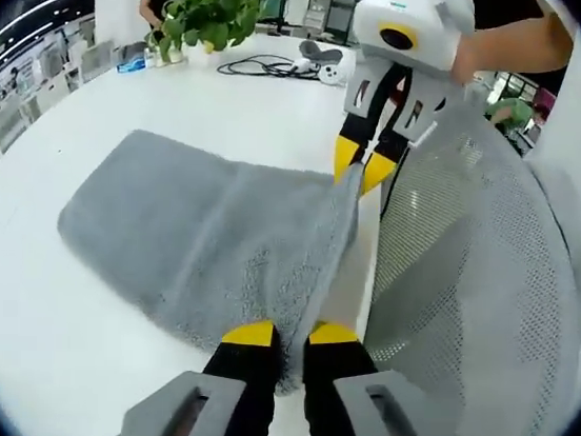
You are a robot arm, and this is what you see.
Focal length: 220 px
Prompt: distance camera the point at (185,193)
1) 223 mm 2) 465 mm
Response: 1)

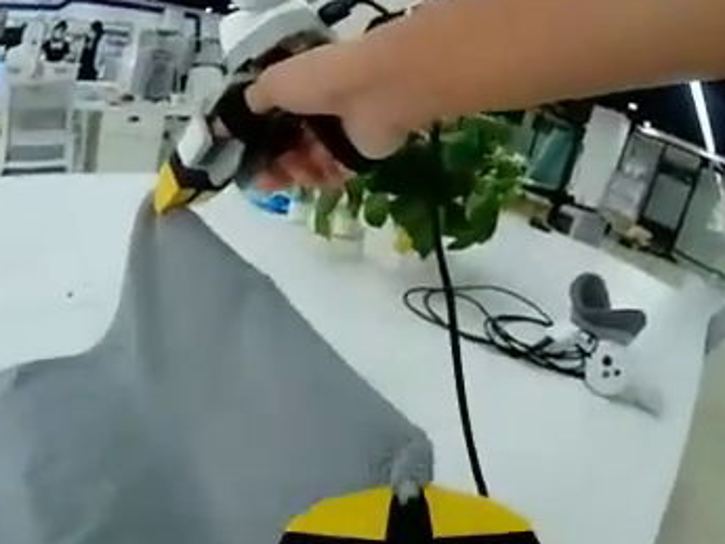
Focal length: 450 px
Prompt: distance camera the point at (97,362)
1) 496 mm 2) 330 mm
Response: 2)

